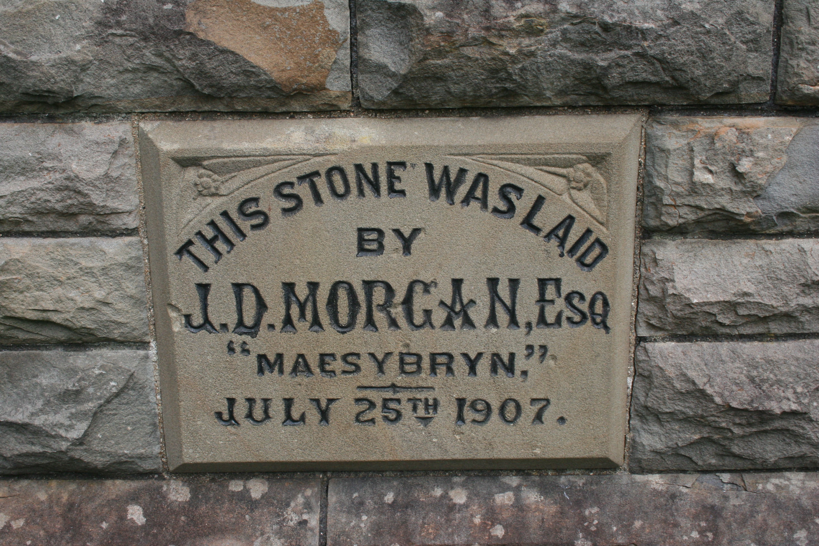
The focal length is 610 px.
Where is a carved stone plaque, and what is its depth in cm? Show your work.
Location: (390, 291)
Edges: (153, 291), (628, 287)
Size in pixels = √((628 − 153)² + (291 − 287)²) = 475 px
Physical size ≈ 60.0 cm
Depth = focal length × physical size / size in pixels = 610 × 60.0 / 475 = 77.1 cm
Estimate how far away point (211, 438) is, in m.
0.799
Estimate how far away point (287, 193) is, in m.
0.757
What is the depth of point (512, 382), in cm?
79.1
